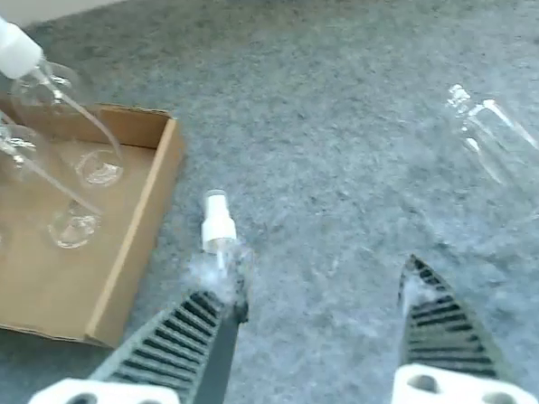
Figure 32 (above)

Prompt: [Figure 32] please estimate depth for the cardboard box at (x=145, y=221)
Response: 10.0 inches

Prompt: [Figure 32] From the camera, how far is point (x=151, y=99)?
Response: 13.6 inches

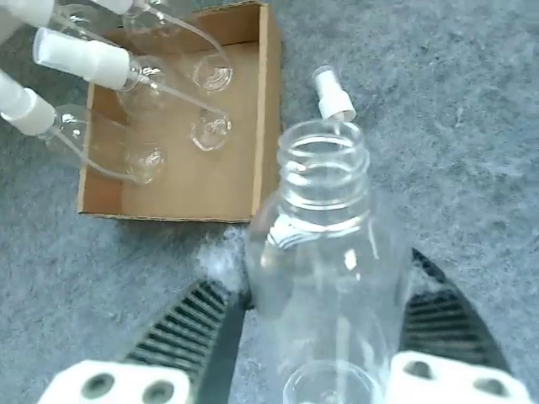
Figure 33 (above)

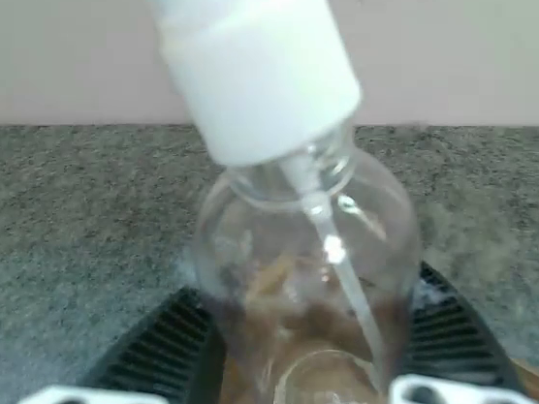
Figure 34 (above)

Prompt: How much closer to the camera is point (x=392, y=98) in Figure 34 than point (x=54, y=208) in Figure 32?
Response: 2.3 inches

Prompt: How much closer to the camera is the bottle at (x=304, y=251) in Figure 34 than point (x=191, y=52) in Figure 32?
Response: 11.1 inches

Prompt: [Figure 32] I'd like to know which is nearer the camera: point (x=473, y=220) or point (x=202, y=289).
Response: point (x=202, y=289)

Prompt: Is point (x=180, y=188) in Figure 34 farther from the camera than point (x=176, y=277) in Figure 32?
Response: no

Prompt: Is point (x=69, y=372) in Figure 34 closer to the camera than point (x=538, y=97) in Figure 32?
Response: yes

